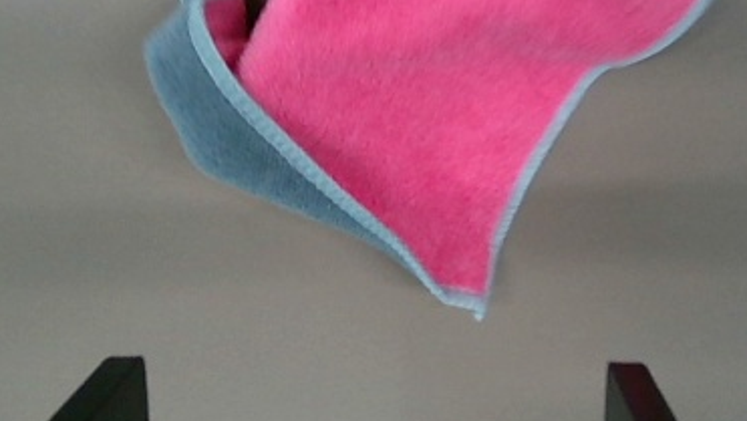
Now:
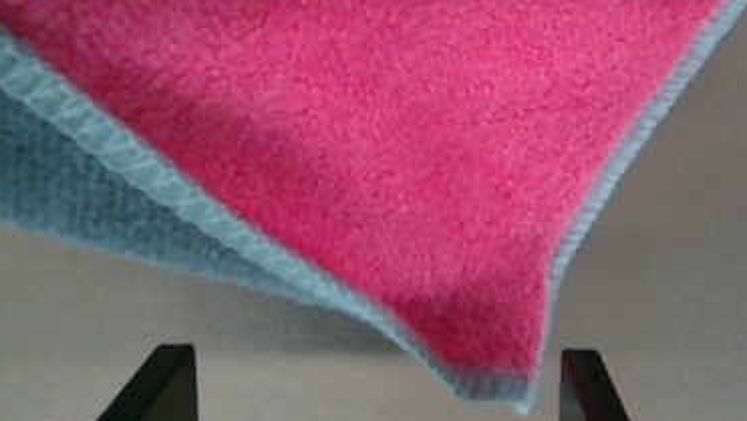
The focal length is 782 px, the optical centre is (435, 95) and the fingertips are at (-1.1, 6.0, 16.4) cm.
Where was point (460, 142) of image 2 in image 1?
[440, 168]
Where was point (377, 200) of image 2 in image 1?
[399, 195]
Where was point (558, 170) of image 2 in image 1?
[493, 184]
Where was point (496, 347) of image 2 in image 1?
[462, 280]
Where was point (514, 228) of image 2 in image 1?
[471, 217]
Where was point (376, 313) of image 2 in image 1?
[405, 253]
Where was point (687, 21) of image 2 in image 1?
[552, 105]
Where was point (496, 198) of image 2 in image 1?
[461, 200]
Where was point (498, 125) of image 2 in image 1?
[460, 160]
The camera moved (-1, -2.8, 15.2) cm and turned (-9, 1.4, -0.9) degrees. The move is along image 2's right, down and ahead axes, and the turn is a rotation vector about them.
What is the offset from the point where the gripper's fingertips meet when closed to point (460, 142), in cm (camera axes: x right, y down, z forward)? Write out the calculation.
In image 1: (440, 168)
Lens distortion: small
Corrected for the turn = (440, 168) rotated by (9, -1.4, 0.9) degrees = (421, 45)
Shift in y = 45 - 142 = -97 px
Pixels from centre = 45 - 95 = -50 px
Depth = (focal length × move down - pixels from centre × move ahead) / shift = (782 × (-2.8) - (-50) × 15.2) / (-97) = (-2189.6 - (-760)) / (-97) = -1429.6 / (-97) = 14.7 cm
Right of the camera = (x - centre x) × depth / focal length = (460 - 435) × 14.7 / 782 = 0.5 cm
Down from the camera = (y - centre y) × depth / focal length = (142 - 95) × 14.7 / 782 = 0.9 cm
Offset = (right, down, depth) - fingertips = (0.5, 0.9, 14.7) - (-1.1, 6.0, 16.4) = (1.6, -5.1, -1.7) cm
Between the fingers? no
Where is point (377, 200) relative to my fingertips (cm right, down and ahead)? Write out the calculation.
In image 1: (399, 195)
Lens distortion: small
Corrected for the turn = (399, 195) rotated by (9, -1.4, 0.9) degrees = (380, 71)
Shift in y = 71 - 200 = -129 px
Pixels from centre = 71 - 95 = -24 px
Depth = (focal length × move down - pixels from centre × move ahead) / shift = (782 × (-2.8) - (-24) × 15.2) / (-129) = (-2189.6 - (-364.8)) / (-129) = -1824.8 / (-129) = 14.1 cm
Right of the camera = (x - centre x) × depth / focal length = (377 - 435) × 14.1 / 782 = -1.0 cm
Down from the camera = (y - centre y) × depth / focal length = (200 - 95) × 14.1 / 782 = 1.9 cm
Offset = (right, down, depth) - fingertips = (-1.0, 1.9, 14.1) - (-1.1, 6.0, 16.4) = (0.1, -4.1, -2.3) cm
Between the fingers? no
